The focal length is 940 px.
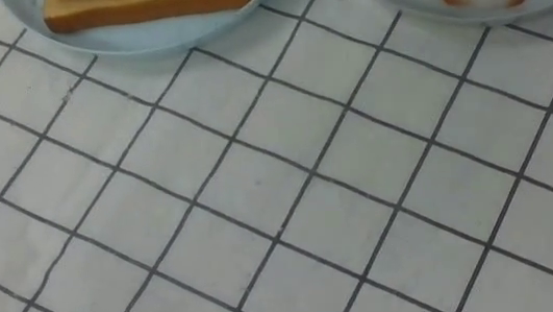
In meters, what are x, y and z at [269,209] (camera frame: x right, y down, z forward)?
(-0.004, 0.027, 0.475)

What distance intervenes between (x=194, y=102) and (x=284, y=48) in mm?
57

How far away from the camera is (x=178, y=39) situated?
1.727 feet

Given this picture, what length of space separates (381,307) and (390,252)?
0.091ft

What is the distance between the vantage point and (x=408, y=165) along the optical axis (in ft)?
1.54

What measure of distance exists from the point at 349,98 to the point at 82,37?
0.16 metres

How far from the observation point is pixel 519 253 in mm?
440

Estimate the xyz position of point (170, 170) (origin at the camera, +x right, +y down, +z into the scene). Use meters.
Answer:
(-0.055, 0.008, 0.495)

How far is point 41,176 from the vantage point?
0.51m

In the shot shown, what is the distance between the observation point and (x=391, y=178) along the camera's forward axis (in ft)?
1.54

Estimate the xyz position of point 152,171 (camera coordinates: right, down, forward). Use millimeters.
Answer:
(-64, 8, 497)

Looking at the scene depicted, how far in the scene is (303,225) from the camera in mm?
468

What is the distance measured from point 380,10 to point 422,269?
0.492 feet

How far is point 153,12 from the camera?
53.0 cm

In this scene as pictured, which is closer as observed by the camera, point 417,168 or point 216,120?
point 417,168

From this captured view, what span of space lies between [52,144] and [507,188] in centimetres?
24.1

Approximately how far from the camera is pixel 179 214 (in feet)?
1.58

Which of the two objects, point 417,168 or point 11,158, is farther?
point 11,158

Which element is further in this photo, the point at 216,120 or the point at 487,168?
the point at 216,120

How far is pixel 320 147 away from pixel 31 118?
0.16m

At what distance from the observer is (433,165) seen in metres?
0.47
